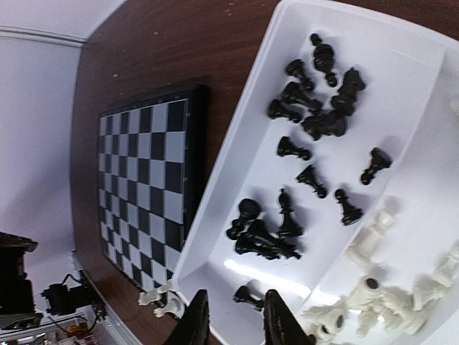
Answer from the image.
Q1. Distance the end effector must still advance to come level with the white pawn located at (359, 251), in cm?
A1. around 3.9 cm

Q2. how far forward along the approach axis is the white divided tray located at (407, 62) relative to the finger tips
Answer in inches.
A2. around 2.9 in

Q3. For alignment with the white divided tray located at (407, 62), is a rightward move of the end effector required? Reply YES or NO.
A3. YES

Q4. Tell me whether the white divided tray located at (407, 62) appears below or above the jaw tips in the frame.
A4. above

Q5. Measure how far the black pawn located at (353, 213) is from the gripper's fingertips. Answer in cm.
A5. around 9.2 cm

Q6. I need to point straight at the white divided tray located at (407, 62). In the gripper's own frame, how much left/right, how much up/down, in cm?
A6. right by 10.9 cm / up by 10.3 cm

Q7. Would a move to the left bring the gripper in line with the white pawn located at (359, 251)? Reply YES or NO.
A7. NO

